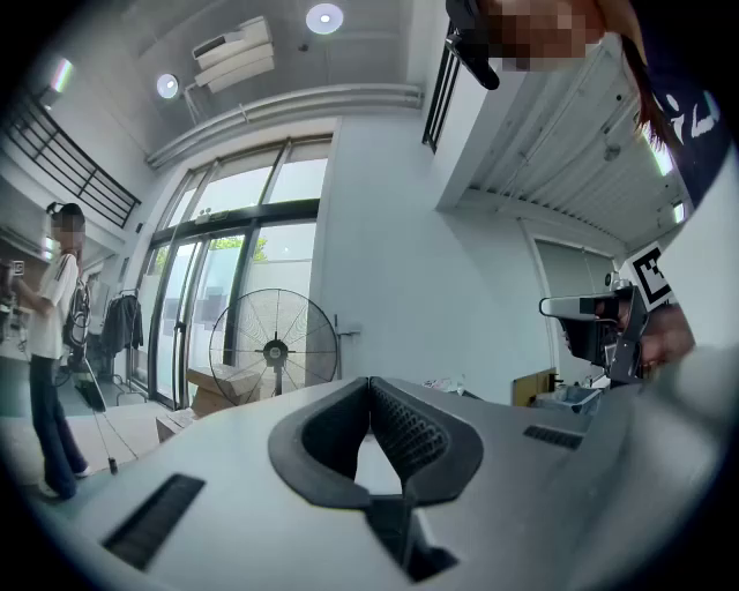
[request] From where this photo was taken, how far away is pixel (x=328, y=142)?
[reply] Depth: 250.3 centimeters.
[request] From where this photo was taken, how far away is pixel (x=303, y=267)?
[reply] Depth: 182.2 centimeters.
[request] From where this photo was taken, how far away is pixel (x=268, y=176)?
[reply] Depth: 216.1 centimeters.
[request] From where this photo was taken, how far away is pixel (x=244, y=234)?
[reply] Depth: 191.1 centimeters.
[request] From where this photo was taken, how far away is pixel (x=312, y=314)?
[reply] Depth: 137.5 centimeters.
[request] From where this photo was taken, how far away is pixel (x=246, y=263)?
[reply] Depth: 179.4 centimeters.
